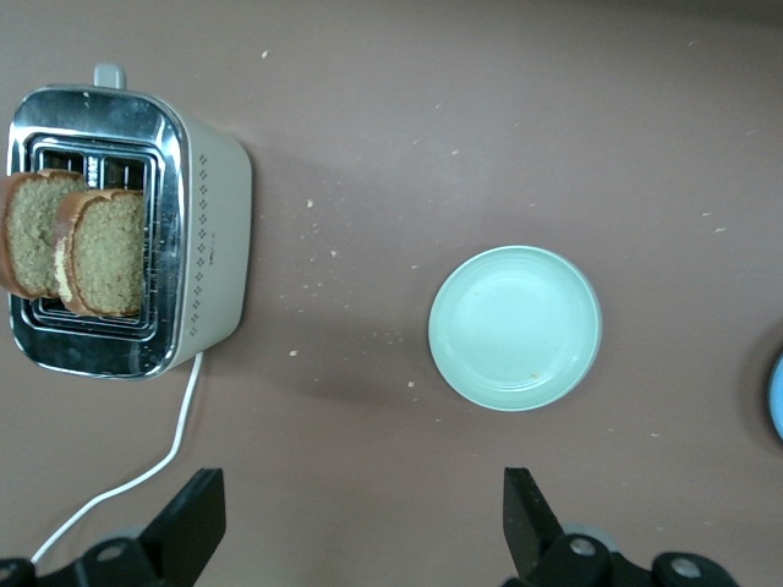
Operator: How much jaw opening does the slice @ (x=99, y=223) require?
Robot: 7.3 cm.
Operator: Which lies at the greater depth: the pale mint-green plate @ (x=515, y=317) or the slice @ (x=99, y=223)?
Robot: The pale mint-green plate.
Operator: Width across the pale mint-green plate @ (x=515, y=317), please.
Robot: 20.3 cm.
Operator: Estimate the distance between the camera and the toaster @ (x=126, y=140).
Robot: 38.5 cm.
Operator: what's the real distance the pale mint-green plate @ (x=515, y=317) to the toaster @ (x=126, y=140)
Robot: 43.6 cm.
